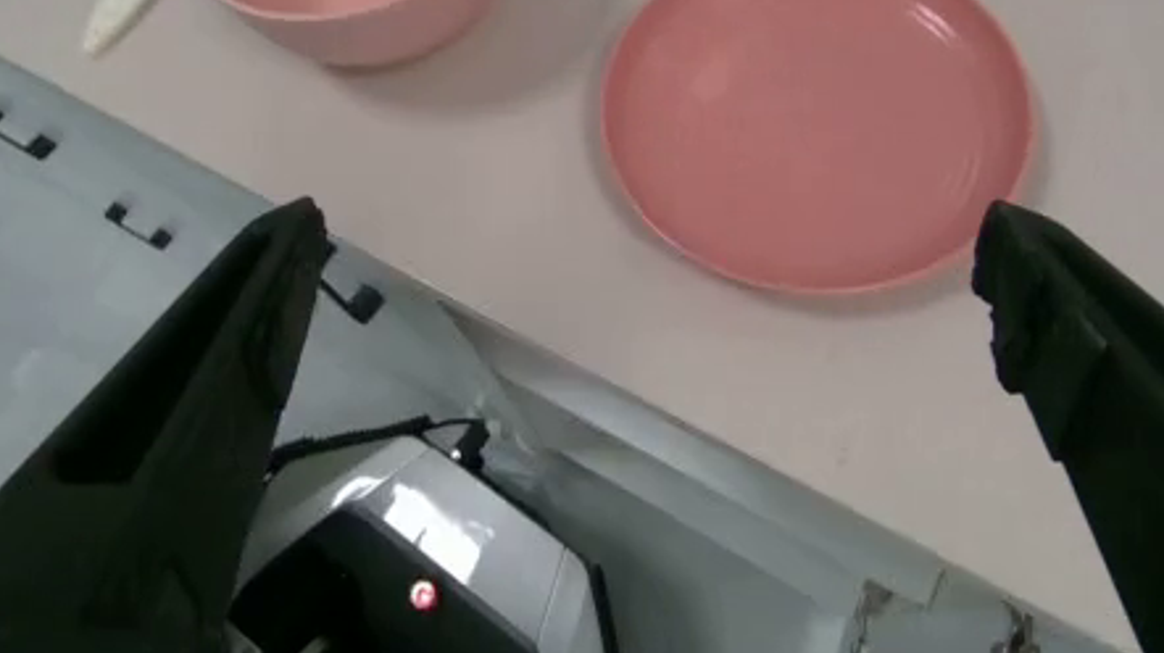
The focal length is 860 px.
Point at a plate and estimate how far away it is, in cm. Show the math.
Location: (820, 114)
Opposite edges: (604, 115), (1031, 115)
Apparent span = 1031 - 604 = 427 px
Physical span ≈ 16.7 cm
Distance from the camera = focal length · physical span / apparent span = 860 · 16.7 / 427 = 33.6 cm
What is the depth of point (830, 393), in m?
0.315
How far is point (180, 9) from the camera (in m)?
0.436
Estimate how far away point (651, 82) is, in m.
0.373
